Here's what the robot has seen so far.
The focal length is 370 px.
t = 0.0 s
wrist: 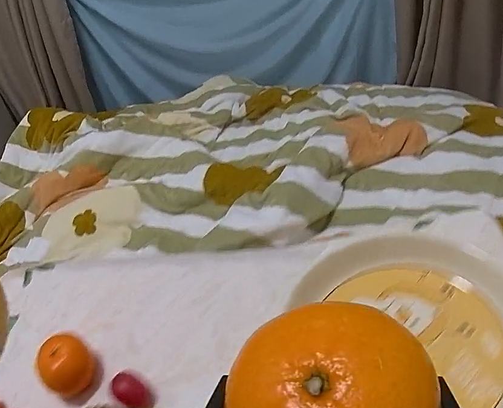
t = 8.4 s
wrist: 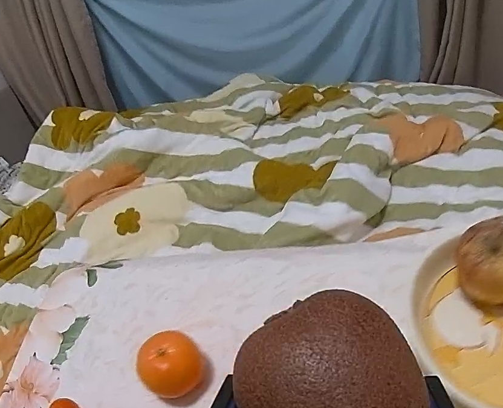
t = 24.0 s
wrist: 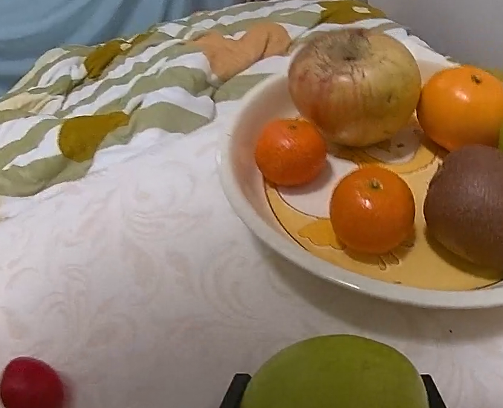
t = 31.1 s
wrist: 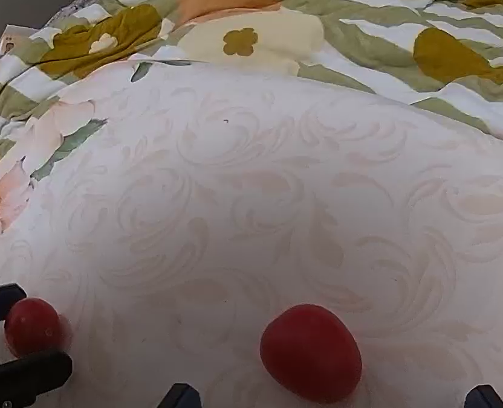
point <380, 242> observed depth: 15 cm
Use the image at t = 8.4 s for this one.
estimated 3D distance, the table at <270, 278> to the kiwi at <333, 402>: 29 cm
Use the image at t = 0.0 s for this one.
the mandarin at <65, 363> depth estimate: 26 cm
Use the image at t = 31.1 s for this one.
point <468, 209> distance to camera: 15 cm
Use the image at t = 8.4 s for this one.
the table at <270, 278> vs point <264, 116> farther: Point <264, 116>
